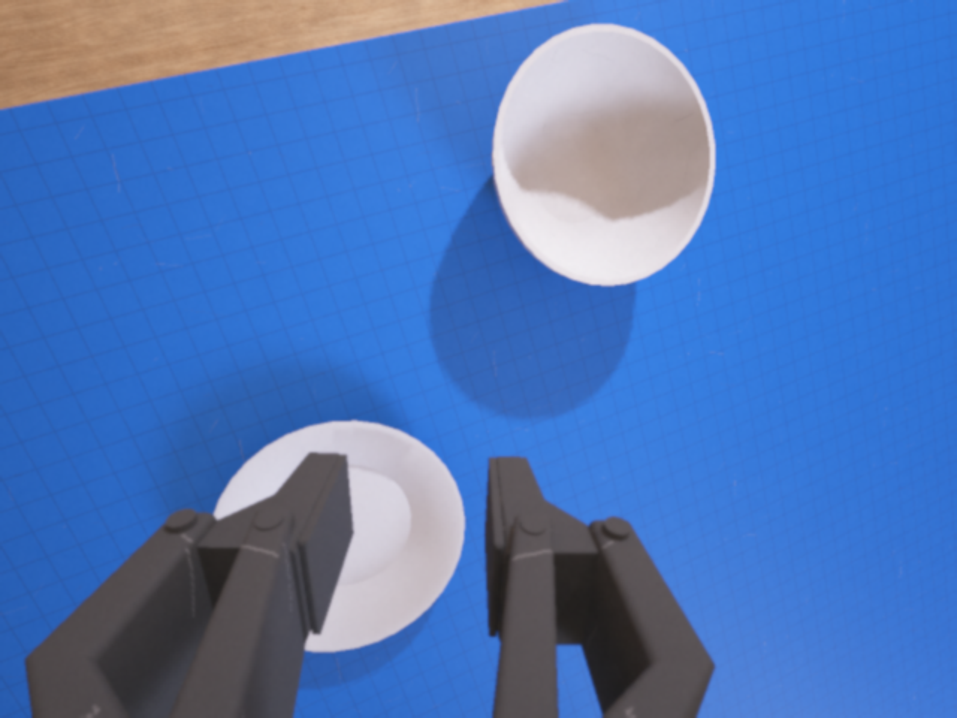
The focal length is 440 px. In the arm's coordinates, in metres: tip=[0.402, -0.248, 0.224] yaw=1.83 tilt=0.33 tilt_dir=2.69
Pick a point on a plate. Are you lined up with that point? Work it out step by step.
Plate: pixel (386, 522)
Spot straight below the gripper: (387, 375)
Error right in the picture: about -0.001 m
Error up in the picture: about -0.093 m
Picture right, in the arm's axes = (cos(yaw), sin(yaw)) = (cos(1.83), sin(1.83)) = (-0.256, 0.967)
Picture up, in the arm's axes = (-sin(yaw), cos(yaw)) = (-0.967, -0.256)
Move = error right * picture right + error up * picture up = -0.001 * (-0.256, 0.967) + (-0.093) * (-0.967, -0.256) = (0.090, 0.023) m
Target = tip + move = (0.402, -0.248) + (0.090, 0.023) = (0.492, -0.225) m
Distance to move = sqrt(0.090^2 + 0.023^2) = 0.093 m
Lined up (within 0.02 m)? 0.093 >= 0.02, so no
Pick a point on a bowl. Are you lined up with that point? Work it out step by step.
Bowl: pixel (603, 154)
Spot straight below the gripper: (387, 375)
Error right in the picture: about 0.132 m
Error up in the picture: about 0.139 m
Picture right, in the arm's axes = (cos(yaw), sin(yaw)) = (cos(1.83), sin(1.83)) = (-0.256, 0.967)
Picture up, in the arm's axes = (-sin(yaw), cos(yaw)) = (-0.967, -0.256)
Move = error right * picture right + error up * picture up = 0.132 * (-0.256, 0.967) + 0.139 * (-0.967, -0.256) = (-0.168, 0.092) m
Target = tip + move = (0.402, -0.248) + (-0.168, 0.092) = (0.234, -0.156) m
Distance to move = sqrt((-0.168)^2 + 0.092^2) = 0.192 m
Lined up (within 0.02 m)? 0.192 >= 0.02, so no
